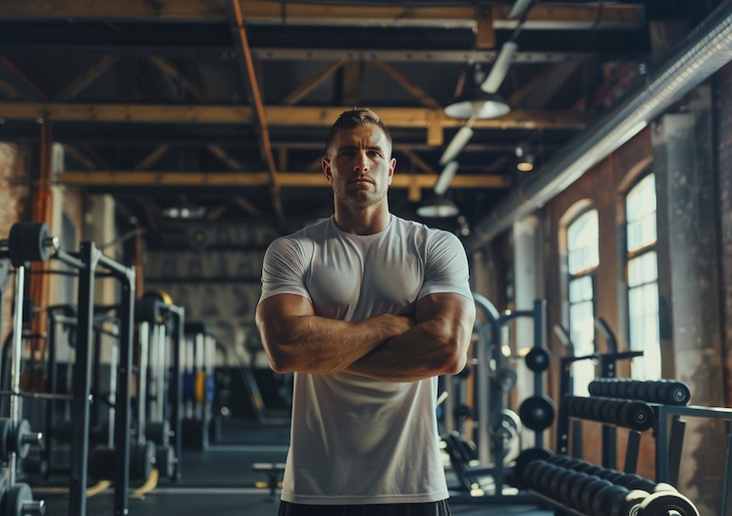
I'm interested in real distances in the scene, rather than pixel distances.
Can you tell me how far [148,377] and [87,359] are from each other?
3.72m

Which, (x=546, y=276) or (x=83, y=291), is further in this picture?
(x=546, y=276)

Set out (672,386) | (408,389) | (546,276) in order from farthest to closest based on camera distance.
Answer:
(546,276), (672,386), (408,389)

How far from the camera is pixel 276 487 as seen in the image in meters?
5.56

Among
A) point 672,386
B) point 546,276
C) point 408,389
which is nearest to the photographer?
point 408,389

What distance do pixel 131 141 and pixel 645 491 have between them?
5.57 metres

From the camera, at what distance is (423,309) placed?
1.42m

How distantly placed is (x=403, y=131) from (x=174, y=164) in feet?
12.8

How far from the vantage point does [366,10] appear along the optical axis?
16.3ft

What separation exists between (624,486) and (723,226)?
2.08 metres

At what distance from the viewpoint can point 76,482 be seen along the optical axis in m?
3.62

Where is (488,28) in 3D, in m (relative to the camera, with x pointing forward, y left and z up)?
(4.97, -0.71, 1.34)

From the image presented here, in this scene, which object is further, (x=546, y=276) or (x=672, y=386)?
(x=546, y=276)

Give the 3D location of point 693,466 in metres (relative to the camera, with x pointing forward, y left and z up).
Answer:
(4.79, -1.84, -1.17)

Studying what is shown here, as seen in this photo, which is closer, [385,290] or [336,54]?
[385,290]

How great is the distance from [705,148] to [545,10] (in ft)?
4.19

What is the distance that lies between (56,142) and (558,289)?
16.8 feet

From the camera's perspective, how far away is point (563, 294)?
832 cm

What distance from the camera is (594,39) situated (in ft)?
17.6

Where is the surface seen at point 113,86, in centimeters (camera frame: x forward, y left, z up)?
(848, 252, 171)

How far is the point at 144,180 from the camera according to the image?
8820 mm

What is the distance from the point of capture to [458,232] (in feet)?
36.4

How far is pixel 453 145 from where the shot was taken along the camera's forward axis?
7.08m
